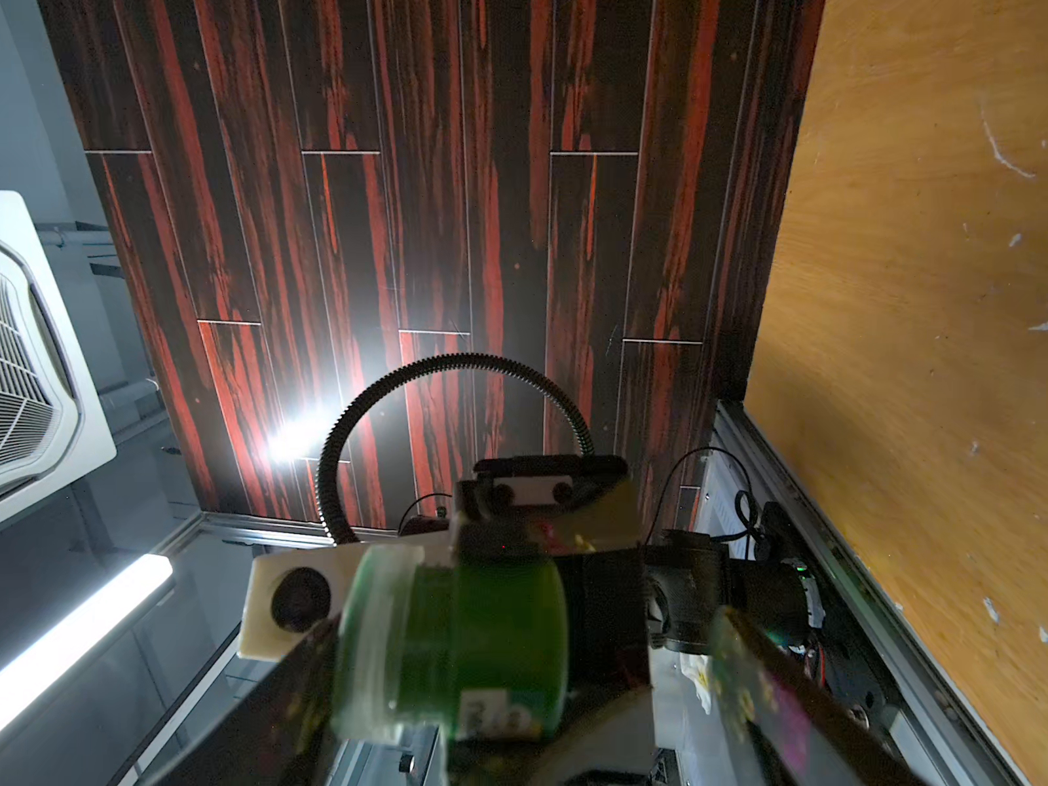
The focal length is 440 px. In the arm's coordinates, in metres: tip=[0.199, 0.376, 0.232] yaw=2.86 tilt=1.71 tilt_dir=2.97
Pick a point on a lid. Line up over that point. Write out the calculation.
Lid: at (372, 634)
Going straight down, the gripper lands: right of the image
Gap right in the image ≈ -0.014 m
Gap up in the image ≈ -0.017 m
Image right, in the arm's axes = (cos(yaw), sin(yaw)) = (cos(2.86), sin(2.86)) = (-0.961, 0.278)
Image up, in the arm's axes = (-sin(yaw), cos(yaw)) = (-0.278, -0.961)
Move = gap right × image right + gap up × image up = -0.014 × (-0.961, 0.278) + (-0.017) × (-0.278, -0.961) = (0.018, 0.012) m
New position = tip + move = (0.199, 0.376) + (0.018, 0.012) = (0.217, 0.388) m
Length of the move = √(0.018² + 0.012²) = 0.022 m
Lined up before moving (within 0.02 m)? 0.022 ≥ 0.02, so no
